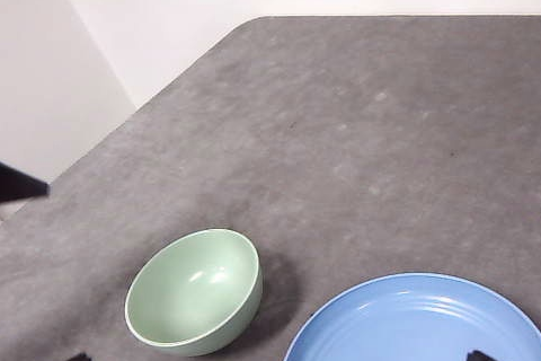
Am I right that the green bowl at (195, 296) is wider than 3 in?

yes

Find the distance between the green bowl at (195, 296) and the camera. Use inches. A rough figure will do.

21

